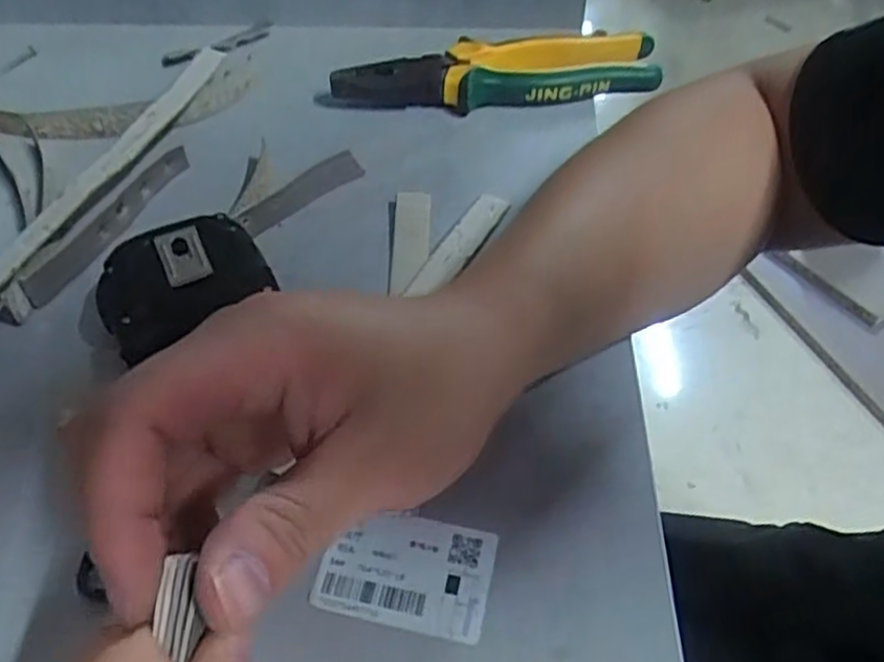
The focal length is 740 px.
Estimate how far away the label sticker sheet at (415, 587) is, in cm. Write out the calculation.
Edges: (323, 554), (488, 592)
Physical size parallel to the image plane ≈ 6.0 cm
Size in the image = √((488 - 323)² + (592 - 554)²) = 169 px
Distance = focal length · physical size / size in the image = 740 · 6.0 / 169 = 26.3 cm
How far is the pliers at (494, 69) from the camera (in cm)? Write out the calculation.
Edges: (331, 93), (650, 53)
Physical size parallel to the image plane ≈ 19.5 cm
Size in the image = √((650 - 331)² + (93 - 53)²) = 321 px
Distance = focal length · physical size / size in the image = 740 · 19.5 / 321 = 45.0 cm
